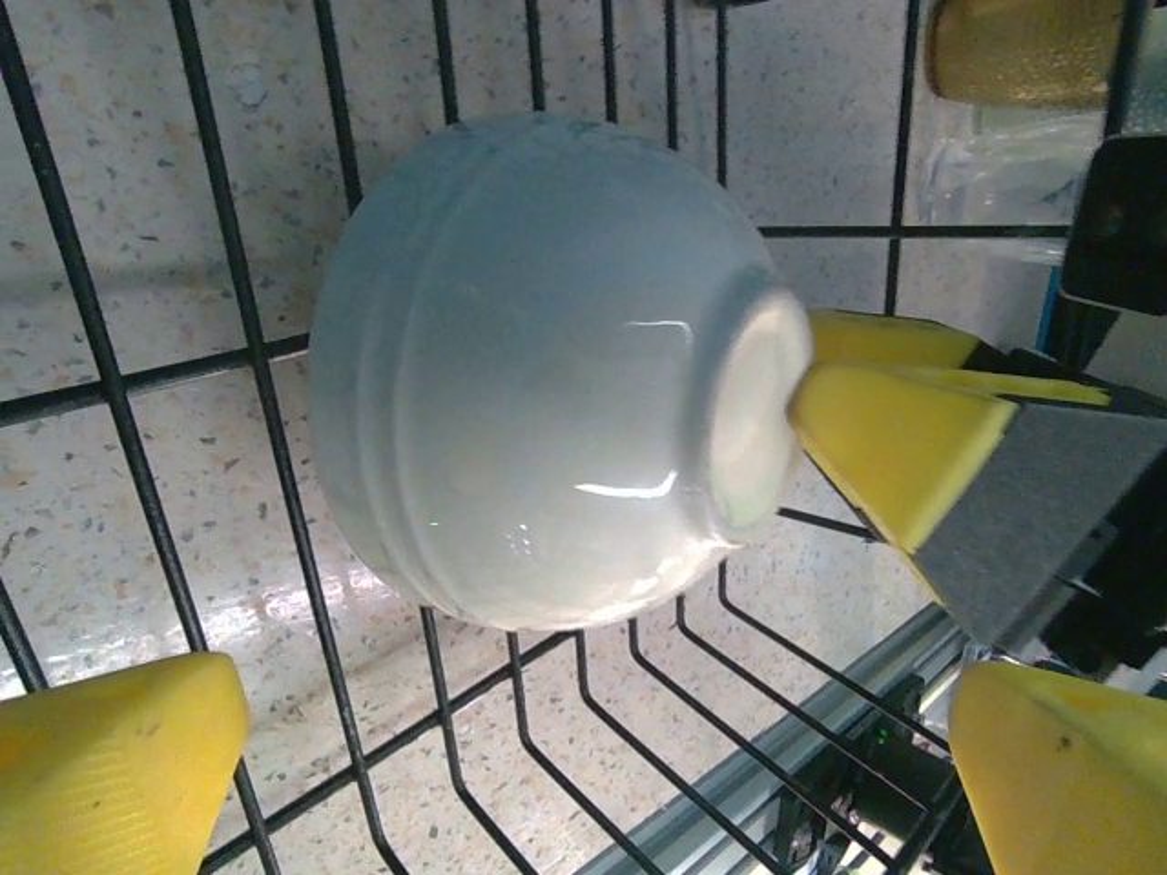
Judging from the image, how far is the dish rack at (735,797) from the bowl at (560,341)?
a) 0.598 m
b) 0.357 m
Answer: b
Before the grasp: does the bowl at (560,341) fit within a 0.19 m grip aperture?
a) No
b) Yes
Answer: b
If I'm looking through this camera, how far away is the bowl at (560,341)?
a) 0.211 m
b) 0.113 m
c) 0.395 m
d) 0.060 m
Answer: b
